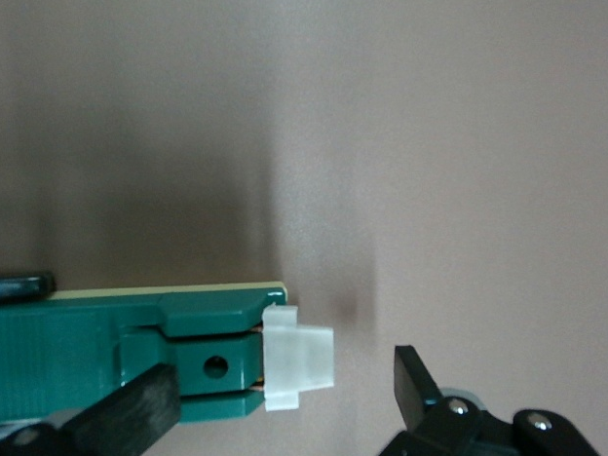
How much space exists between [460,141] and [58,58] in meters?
0.196

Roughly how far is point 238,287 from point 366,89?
0.117 meters

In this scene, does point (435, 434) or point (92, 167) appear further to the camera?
point (92, 167)

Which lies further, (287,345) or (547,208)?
(547,208)

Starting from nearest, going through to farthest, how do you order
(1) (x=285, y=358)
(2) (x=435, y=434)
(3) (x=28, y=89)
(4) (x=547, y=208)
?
(2) (x=435, y=434), (1) (x=285, y=358), (3) (x=28, y=89), (4) (x=547, y=208)

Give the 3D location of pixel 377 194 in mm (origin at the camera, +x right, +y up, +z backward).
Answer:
(38, 17, -192)

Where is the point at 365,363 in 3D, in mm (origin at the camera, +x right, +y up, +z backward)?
(32, -70, -195)

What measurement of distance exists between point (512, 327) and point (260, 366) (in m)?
0.149

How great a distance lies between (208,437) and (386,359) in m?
0.097

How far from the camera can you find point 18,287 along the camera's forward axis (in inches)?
5.87

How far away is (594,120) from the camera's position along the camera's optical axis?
0.699ft

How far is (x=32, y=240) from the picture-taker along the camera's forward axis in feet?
0.545

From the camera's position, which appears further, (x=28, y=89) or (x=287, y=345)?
(x=28, y=89)

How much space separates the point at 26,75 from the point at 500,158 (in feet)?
0.765

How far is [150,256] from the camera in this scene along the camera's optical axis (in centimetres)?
17.4

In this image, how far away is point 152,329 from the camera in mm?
146

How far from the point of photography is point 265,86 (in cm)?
18.1

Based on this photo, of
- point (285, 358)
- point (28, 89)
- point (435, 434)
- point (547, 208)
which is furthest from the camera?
point (547, 208)

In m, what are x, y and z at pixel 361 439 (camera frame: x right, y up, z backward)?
(0.030, -0.111, -0.196)

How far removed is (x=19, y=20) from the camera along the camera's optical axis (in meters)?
0.163

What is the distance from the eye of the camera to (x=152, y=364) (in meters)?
0.143

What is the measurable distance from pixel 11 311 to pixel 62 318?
0.060 ft

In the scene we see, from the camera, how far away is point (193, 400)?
0.442ft
